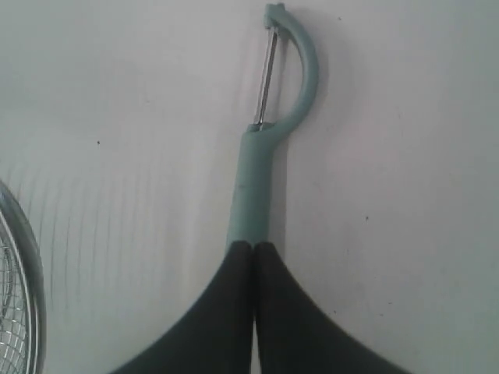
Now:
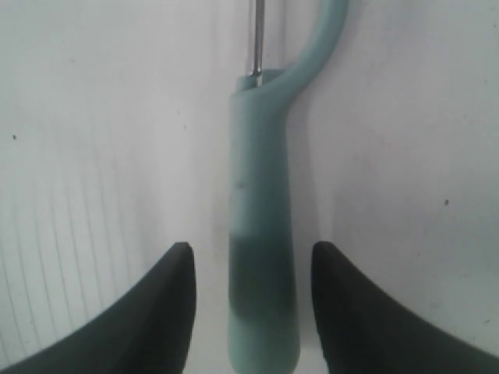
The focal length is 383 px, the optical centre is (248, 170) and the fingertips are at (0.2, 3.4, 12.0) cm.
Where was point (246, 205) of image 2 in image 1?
[243, 199]
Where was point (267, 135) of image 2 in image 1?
[262, 159]
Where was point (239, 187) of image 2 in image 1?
[242, 187]
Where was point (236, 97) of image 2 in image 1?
[246, 135]
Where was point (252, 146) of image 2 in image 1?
[252, 165]
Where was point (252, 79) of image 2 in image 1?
[257, 126]
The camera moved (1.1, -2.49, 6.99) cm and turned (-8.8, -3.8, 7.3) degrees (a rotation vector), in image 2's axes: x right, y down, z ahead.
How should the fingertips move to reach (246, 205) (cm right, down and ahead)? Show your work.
Match in image 1: (243, 199)
Lens distortion: small
Corrected for the turn = (243, 199) rotated by (8.8, 3.8, -7.3) degrees = (268, 139)
Parallax in y = 139 − 205 = -66 px
Pixels from centre = 139 − 170 = -31 px
Depth = (focal length × move down − pixels from centre × move ahead) ÷ parallax = (383 × (-2.49) − (-31) × 6.99) ÷ (-66) = (-953.67 − (-216.69)) ÷ (-66) = -736.98 ÷ (-66) = 11.2 cm
Right of the camera = (x − centre x) × depth ÷ focal length = (246 − 248) × 11.2 ÷ 383 = -0.1 cm
Down from the camera = (y − centre y) × depth ÷ focal length = (205 − 170) × 11.2 ÷ 383 = 1.0 cm
Offset = (right, down, depth) − fingertips = (-0.1, 1.0, 11.2) − (0.2, 3.4, 12.0) = (-0.3, -2.4, -0.8) cm
Between the fingers? no
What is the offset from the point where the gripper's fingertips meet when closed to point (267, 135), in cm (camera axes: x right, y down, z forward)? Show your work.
Match in image 1: (262, 159)
Lens distortion: small
Corrected for the turn = (262, 159) rotated by (8.8, 3.8, -7.3) degrees = (283, 96)
Parallax in y = 96 − 135 = -39 px
Pixels from centre = 96 − 170 = -74 px
Depth = (focal length × move down − pixels from centre × move ahead) ÷ parallax = (383 × (-2.49) − (-74) × 6.99) ÷ (-39) = (-953.67 − (-517.26)) ÷ (-39) = -436.41 ÷ (-39) = 11.2 cm
Right of the camera = (x − centre x) × depth ÷ focal length = (267 − 248) × 11.2 ÷ 383 = 0.6 cm
Down from the camera = (y − centre y) × depth ÷ focal length = (135 − 170) × 11.2 ÷ 383 = -1.0 cm
Offset = (right, down, depth) − fingertips = (0.6, -1.0, 11.2) − (0.2, 3.4, 12.0) = (0.4, -4.4, -0.8) cm
Between the fingers? no
